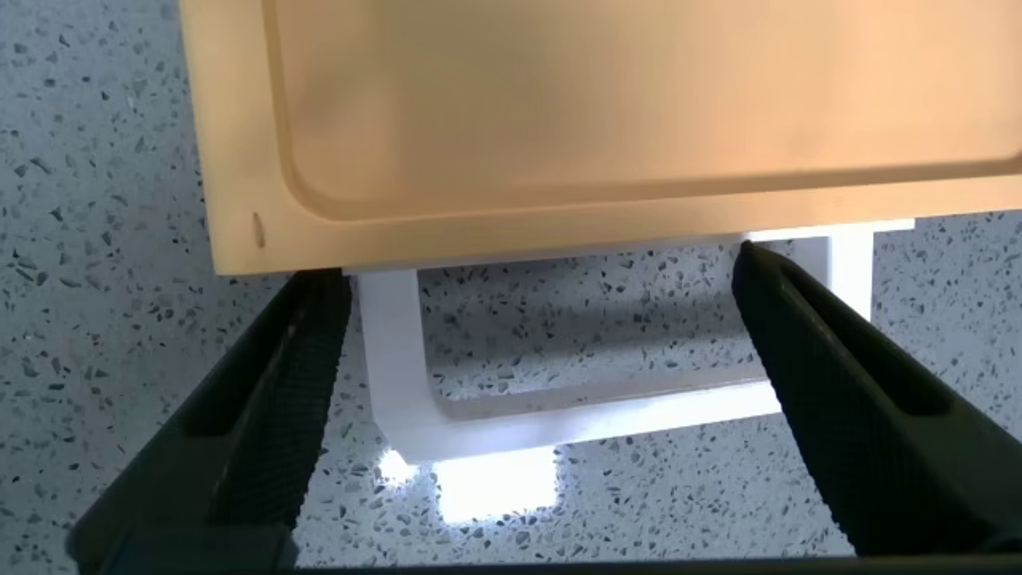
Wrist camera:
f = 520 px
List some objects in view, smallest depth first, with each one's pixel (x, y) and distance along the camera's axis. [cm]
tan plastic tray: [332, 133]; 9.2 cm
white plastic frame: [420, 424]; 13.3 cm

